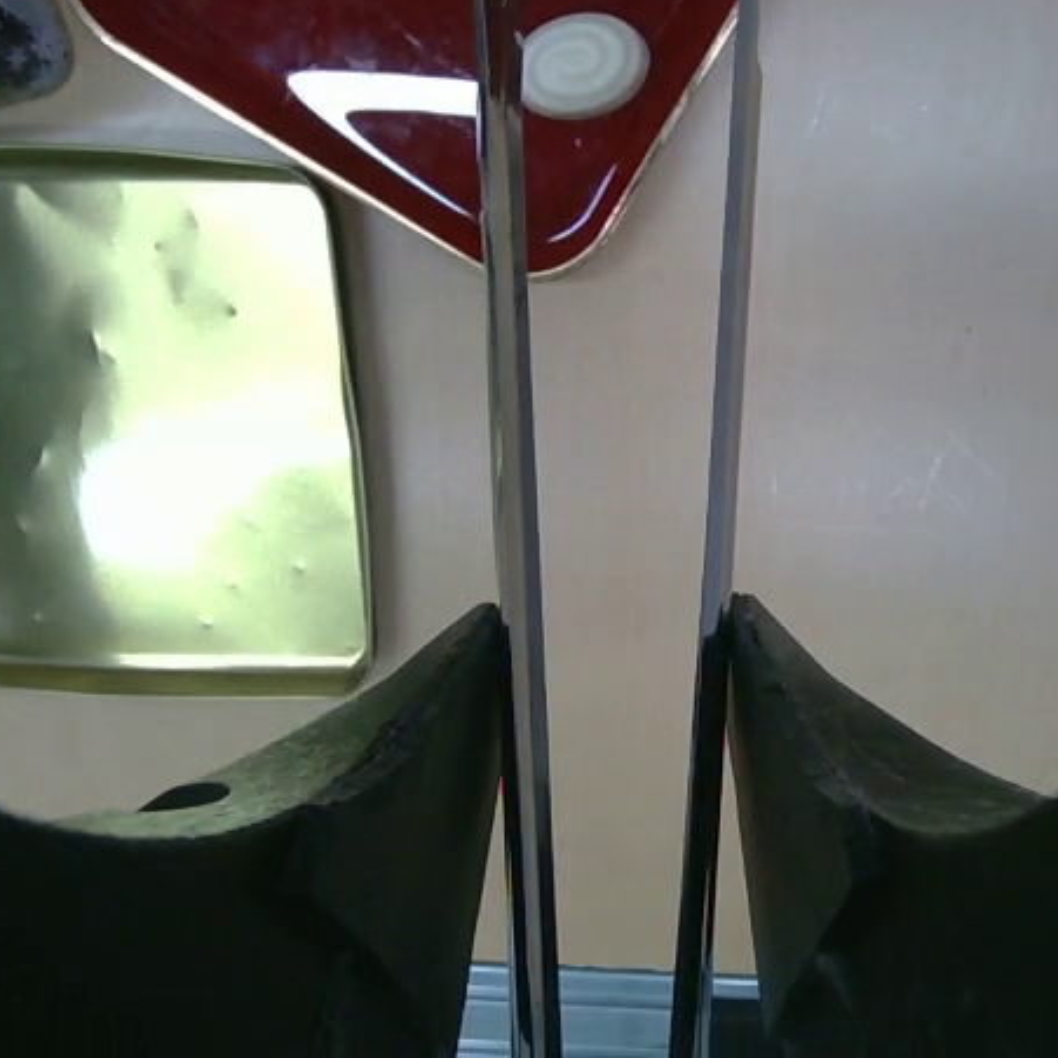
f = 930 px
When the red tray at pixel 231,15 is moved to the cream swirl disc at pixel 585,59, does it go right or left in the photo? Format: JSON
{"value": "right"}

Is the cream swirl disc narrow enough to fit between fingers with a 58 mm opening? Format: JSON
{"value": true}

